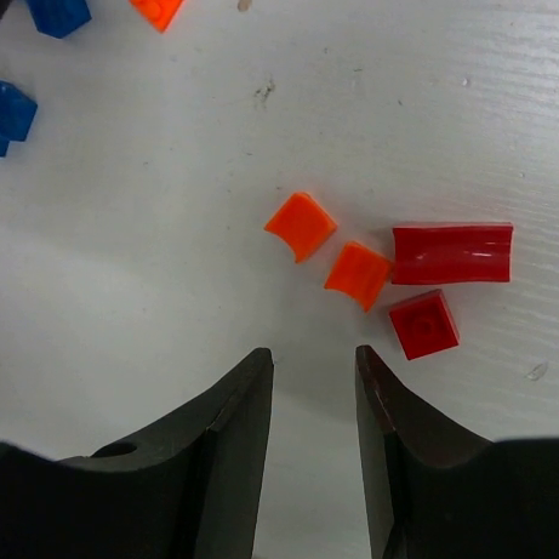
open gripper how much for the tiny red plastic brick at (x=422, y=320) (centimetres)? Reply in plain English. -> The width across the tiny red plastic brick at (x=422, y=320) works out to 1.7 cm.
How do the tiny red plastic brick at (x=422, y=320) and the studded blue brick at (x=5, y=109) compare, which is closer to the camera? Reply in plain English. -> The nearer to the camera, of the tiny red plastic brick at (x=422, y=320) and the studded blue brick at (x=5, y=109), is the tiny red plastic brick.
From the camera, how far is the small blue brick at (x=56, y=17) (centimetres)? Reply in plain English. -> The z-distance from the camera to the small blue brick at (x=56, y=17) is 15.9 cm.
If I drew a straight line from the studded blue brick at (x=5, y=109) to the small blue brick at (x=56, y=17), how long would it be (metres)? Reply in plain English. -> From the studded blue brick at (x=5, y=109) to the small blue brick at (x=56, y=17) it is 0.039 m.
